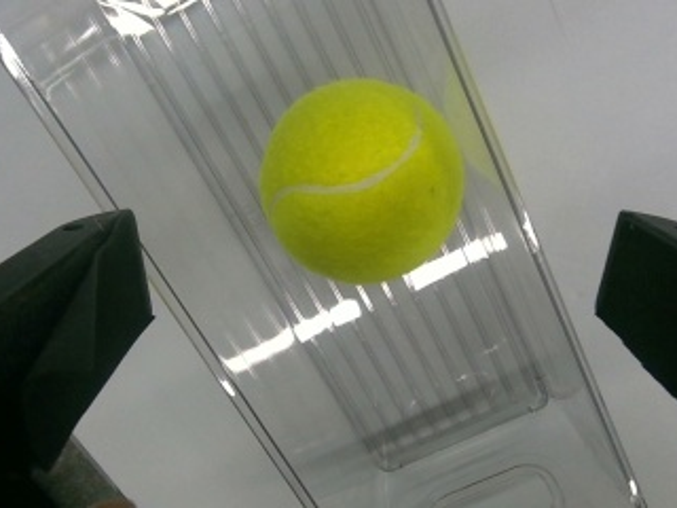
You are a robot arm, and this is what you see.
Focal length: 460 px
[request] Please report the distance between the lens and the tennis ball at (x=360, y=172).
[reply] About 4.9 in.
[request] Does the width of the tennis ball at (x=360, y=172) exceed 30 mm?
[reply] Yes
